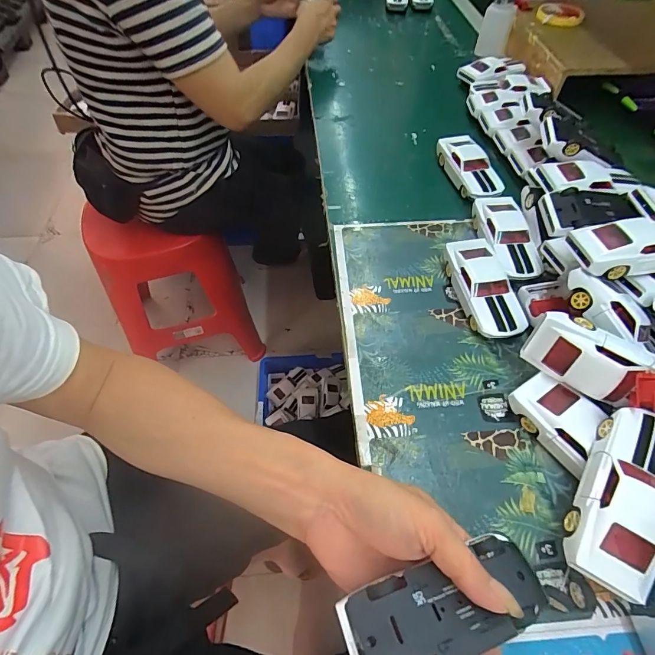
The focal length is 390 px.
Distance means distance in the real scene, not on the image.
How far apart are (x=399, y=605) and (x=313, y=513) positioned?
0.072 meters

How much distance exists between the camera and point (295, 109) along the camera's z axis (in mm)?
1204

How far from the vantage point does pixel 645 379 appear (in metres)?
0.295

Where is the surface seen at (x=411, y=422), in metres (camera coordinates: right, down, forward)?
(0.078, 0.088, 0.363)

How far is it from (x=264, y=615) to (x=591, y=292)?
898 millimetres

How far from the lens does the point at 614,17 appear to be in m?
0.723

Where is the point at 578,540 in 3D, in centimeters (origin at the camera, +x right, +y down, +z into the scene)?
(17.6, 15.0, 27.5)

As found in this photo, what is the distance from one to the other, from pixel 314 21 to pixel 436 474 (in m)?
0.803

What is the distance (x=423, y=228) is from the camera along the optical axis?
51.7 centimetres

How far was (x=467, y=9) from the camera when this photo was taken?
3.921ft

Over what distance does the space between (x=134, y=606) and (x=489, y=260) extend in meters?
0.511

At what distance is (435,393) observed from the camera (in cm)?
38.1

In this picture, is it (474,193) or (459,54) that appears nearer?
(474,193)

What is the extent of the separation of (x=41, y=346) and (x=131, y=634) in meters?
0.295

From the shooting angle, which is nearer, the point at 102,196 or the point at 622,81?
the point at 622,81

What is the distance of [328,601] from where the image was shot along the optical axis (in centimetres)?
84.3

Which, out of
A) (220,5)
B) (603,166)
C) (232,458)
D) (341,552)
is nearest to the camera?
(341,552)

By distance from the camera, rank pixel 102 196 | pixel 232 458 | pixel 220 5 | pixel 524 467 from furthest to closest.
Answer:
pixel 220 5, pixel 102 196, pixel 524 467, pixel 232 458

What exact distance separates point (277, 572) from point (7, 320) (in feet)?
2.894

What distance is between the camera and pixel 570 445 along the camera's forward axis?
1.070 ft

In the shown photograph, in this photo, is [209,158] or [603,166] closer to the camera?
[603,166]

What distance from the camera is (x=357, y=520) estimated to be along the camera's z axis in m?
0.248

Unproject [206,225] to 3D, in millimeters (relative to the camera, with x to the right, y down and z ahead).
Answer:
(-341, -286, 1103)
